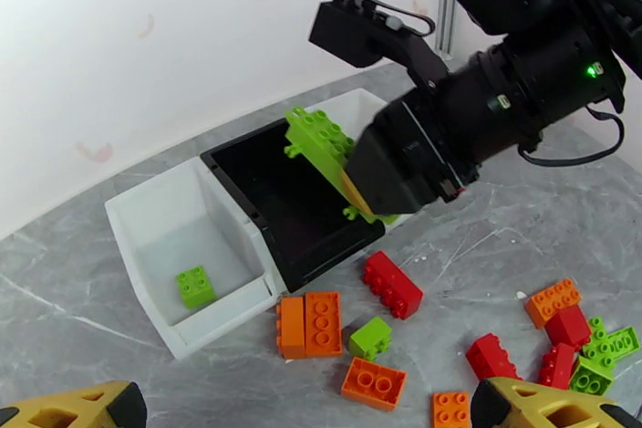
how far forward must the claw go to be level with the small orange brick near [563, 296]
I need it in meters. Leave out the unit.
0.198
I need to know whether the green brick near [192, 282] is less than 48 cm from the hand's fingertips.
Yep.
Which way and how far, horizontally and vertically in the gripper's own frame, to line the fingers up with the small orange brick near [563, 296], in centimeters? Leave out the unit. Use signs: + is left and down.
[-26.9, 14.2]
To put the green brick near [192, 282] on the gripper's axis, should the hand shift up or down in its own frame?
down
